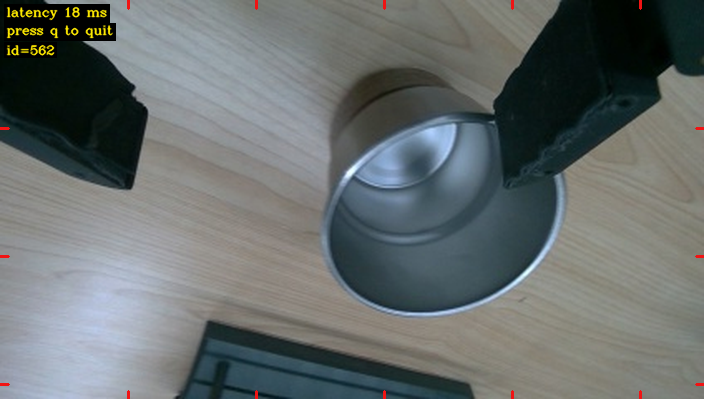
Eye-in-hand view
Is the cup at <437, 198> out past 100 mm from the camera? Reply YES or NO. YES
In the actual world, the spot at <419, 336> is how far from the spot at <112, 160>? approximately 251 mm
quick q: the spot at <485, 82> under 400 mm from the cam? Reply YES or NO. YES
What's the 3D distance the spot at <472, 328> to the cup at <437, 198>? approximately 146 mm
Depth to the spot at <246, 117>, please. approximately 174 mm
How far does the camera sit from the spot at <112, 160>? approximately 74 mm
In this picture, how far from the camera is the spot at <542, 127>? approximately 69 mm
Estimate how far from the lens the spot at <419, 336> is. approximately 275 mm
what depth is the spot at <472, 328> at approximately 275 mm
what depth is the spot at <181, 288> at approximately 227 mm
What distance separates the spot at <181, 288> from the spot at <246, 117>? approximately 124 mm
